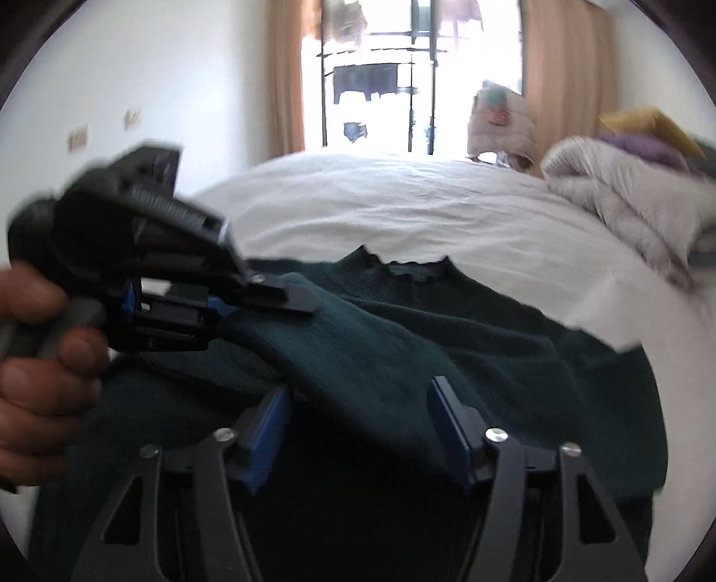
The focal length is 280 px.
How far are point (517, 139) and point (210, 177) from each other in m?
2.046

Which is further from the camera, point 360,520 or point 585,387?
point 585,387

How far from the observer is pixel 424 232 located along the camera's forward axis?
38.0 centimetres

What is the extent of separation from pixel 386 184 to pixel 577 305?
496mm

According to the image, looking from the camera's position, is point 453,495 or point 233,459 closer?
point 233,459

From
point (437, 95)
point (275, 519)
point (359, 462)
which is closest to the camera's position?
point (275, 519)

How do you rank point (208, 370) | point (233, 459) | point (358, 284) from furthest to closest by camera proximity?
point (358, 284), point (208, 370), point (233, 459)

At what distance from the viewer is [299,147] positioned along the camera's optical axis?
194.4cm

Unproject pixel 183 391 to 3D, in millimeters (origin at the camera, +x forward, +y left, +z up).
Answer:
(157, 120, -56)

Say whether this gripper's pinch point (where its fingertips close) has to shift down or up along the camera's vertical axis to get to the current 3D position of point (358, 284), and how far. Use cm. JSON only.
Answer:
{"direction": "up", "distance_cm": 6.2}

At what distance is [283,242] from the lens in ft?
1.158

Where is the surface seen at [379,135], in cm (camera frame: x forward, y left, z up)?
(237.7, -23.4, 177.4)

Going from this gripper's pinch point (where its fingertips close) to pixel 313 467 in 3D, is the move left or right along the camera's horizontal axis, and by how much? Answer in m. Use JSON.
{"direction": "left", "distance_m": 0.025}

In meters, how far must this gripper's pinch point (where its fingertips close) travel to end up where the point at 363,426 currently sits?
0.020

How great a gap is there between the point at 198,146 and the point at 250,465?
5.982 ft

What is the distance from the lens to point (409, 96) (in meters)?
2.016

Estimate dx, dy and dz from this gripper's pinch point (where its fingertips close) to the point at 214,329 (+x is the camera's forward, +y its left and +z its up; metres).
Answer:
(0.011, 0.081, 0.026)

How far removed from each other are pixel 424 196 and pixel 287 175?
0.393 metres

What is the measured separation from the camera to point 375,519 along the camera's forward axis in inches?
4.29

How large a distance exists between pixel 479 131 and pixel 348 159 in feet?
3.945

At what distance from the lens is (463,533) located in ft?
0.321

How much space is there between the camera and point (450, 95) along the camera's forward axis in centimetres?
186.0

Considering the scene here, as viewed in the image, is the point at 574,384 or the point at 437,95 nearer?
the point at 574,384

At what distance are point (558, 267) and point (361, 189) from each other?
0.422 meters

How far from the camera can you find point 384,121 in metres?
2.277

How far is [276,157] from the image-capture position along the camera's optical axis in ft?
6.574

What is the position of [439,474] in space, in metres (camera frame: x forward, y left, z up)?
(0.125, -0.045, -0.089)
